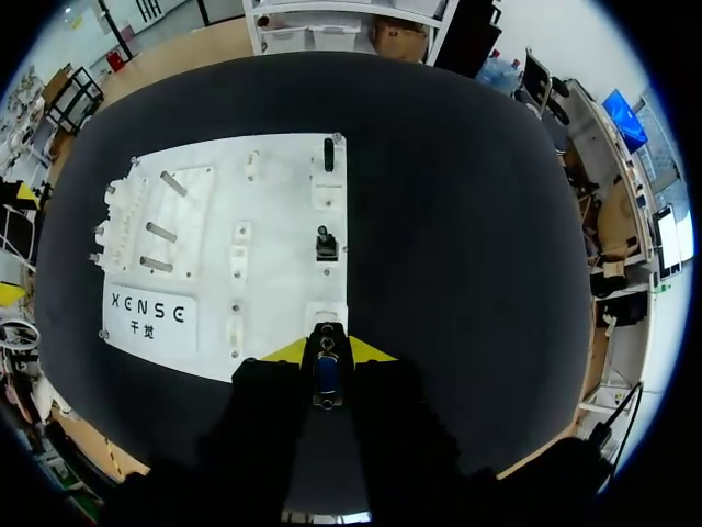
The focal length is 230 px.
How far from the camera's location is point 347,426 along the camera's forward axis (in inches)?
6.74

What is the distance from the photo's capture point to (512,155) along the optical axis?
254 mm

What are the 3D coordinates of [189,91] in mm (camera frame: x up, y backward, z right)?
(274, -250, -246)

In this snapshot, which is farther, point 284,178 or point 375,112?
point 375,112

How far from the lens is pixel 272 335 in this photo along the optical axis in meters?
0.183

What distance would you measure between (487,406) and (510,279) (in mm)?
149

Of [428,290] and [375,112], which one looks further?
[375,112]

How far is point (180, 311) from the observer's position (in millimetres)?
179

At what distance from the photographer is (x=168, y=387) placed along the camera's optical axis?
16.3 centimetres

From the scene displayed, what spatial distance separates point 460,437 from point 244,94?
0.507m

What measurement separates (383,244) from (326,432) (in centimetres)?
18.5

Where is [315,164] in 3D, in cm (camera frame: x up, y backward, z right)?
(8.4, -19.8, -2.1)

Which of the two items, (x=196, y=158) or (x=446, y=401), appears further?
(x=196, y=158)

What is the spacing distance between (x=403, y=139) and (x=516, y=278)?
210 millimetres

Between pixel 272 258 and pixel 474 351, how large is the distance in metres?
0.218

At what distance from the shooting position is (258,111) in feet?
0.784

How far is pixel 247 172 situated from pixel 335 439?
271 mm

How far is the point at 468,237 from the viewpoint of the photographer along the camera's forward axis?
8.58 inches

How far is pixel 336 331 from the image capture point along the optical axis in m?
0.106

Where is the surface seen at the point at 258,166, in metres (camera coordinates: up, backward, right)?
(0.092, -0.214, -0.081)

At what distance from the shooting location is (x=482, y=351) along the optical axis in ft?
0.634
